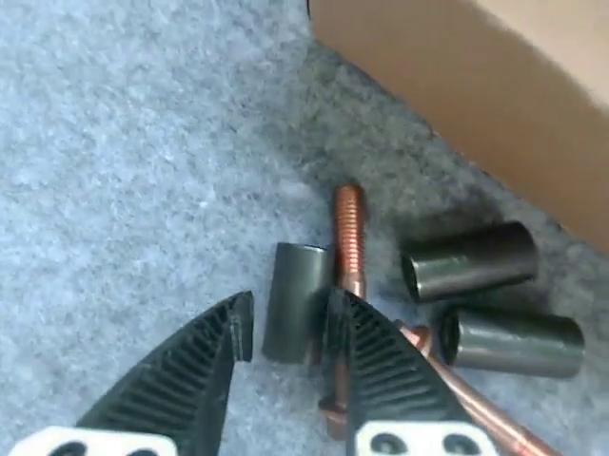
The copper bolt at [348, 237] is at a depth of thirteen centimetres.
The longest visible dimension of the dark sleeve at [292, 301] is four centimetres.
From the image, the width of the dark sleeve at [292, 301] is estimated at two centimetres.
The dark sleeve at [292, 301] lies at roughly thirteen centimetres from the camera.
